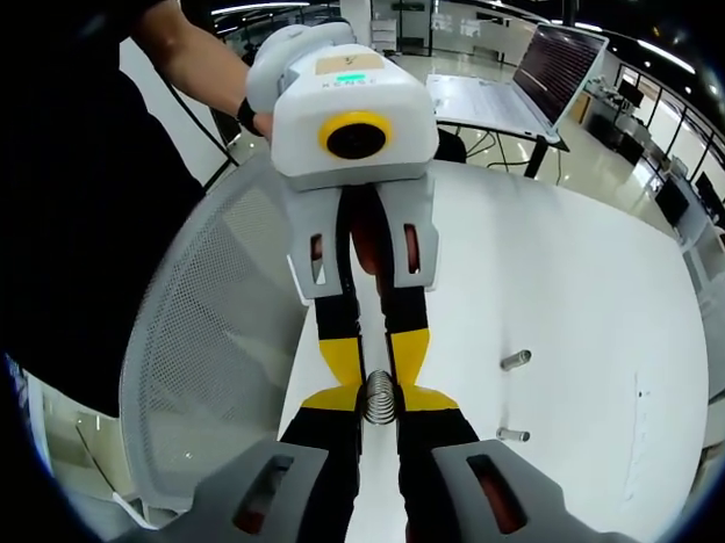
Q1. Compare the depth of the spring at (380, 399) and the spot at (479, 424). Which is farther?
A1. The spot at (479, 424) lies farther out.

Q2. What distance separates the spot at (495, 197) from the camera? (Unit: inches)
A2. 16.3 in.

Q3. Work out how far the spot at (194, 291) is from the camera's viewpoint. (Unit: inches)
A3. It's 9.3 in away.

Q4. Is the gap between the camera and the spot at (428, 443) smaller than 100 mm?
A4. yes

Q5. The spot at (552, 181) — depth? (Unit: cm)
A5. Close to 153.6 cm.

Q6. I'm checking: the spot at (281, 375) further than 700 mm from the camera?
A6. no

